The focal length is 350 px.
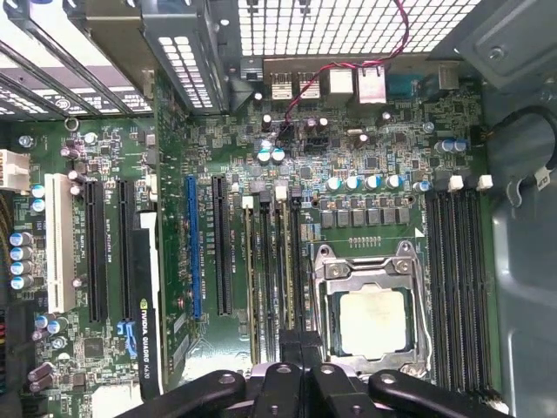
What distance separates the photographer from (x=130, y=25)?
127 millimetres

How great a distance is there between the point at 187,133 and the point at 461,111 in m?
0.19

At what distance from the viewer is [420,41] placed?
18.9cm

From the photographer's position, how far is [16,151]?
22.2 centimetres

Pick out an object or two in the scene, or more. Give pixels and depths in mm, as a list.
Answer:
- processor socket [372, 318]: 225 mm

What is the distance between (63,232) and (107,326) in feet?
0.22

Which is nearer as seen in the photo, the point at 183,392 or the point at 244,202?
the point at 183,392

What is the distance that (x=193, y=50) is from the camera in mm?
147

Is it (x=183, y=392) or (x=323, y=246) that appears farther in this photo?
(x=323, y=246)

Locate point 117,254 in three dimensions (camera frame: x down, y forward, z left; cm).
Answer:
(2.7, 22.4, 10.6)

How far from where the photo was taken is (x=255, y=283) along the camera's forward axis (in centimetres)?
22.8

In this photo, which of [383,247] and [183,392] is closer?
[183,392]

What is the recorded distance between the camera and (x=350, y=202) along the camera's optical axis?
23.4 centimetres

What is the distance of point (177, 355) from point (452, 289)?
0.18 m

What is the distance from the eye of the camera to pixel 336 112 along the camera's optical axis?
23.5 centimetres

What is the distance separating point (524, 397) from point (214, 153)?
25.6 cm

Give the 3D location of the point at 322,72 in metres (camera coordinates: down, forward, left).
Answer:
(-0.088, 0.215, -0.028)

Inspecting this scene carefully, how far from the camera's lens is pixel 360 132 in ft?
0.76
